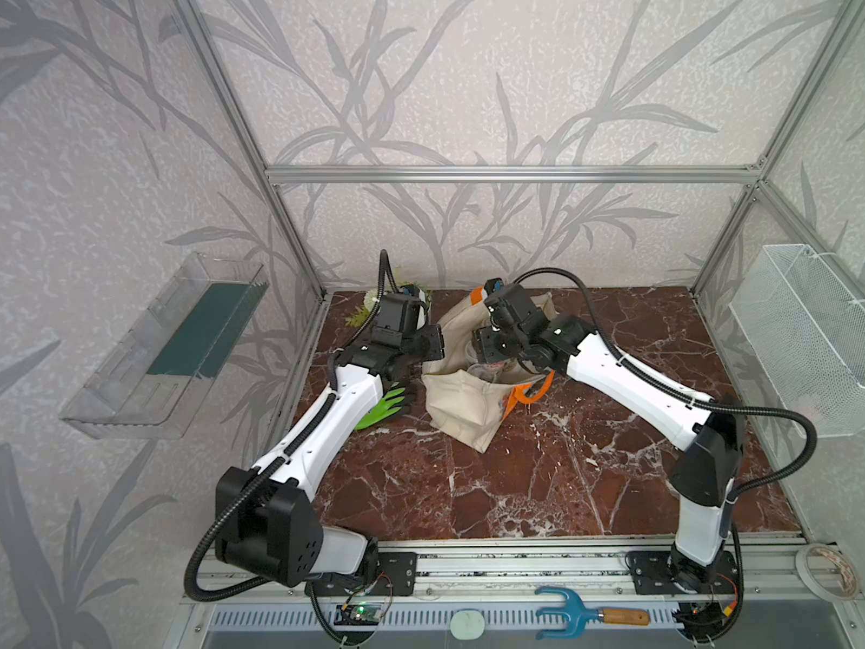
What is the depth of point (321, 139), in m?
0.917
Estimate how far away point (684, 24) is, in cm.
75.5
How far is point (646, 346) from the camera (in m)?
1.102
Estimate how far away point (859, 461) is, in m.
0.734
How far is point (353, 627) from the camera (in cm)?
71.5
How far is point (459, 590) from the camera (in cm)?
74.2
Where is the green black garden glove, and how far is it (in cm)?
(385, 408), 96.1 cm
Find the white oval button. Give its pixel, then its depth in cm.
(465, 624), 68.0 cm
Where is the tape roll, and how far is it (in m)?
(802, 568), 0.748 m
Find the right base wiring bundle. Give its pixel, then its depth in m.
(704, 623), 0.733 m
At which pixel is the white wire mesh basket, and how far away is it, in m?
(844, 383), 0.622 m
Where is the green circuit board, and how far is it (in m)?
(352, 614), 0.723 m
